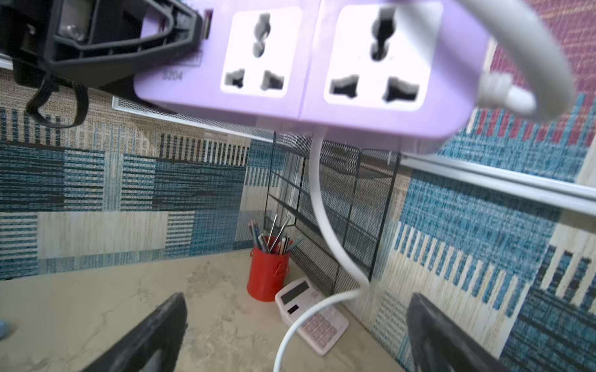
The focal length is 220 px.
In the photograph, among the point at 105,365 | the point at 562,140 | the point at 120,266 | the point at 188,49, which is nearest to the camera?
the point at 105,365

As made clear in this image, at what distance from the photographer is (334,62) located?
0.087m

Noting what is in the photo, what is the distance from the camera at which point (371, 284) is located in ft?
1.790

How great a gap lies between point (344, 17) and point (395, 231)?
0.490 metres

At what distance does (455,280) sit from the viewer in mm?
407

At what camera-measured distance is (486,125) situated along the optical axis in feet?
1.216

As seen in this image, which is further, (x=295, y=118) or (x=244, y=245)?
(x=244, y=245)

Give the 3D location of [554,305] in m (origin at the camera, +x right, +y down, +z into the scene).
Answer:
(0.354, 0.154, 0.312)

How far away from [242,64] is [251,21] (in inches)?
0.72

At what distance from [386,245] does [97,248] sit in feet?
2.369

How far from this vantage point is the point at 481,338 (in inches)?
14.74

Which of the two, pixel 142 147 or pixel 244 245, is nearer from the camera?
pixel 142 147

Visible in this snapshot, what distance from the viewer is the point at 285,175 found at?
2.681 feet

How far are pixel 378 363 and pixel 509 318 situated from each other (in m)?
0.238

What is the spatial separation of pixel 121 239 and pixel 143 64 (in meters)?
0.649

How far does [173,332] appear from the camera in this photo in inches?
3.43

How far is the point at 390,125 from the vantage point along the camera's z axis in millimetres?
78

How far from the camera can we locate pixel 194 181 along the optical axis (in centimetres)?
66.3

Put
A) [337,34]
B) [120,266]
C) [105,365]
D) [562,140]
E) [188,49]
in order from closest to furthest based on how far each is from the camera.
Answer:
[105,365]
[337,34]
[188,49]
[562,140]
[120,266]

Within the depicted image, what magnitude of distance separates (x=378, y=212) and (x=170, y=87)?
49.5 cm

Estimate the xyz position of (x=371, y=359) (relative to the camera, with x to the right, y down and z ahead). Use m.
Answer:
(0.147, 0.324, 0.454)

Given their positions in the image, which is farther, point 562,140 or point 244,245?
point 244,245

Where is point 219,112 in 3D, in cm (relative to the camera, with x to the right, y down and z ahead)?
(-4.0, -3.5, 11.4)
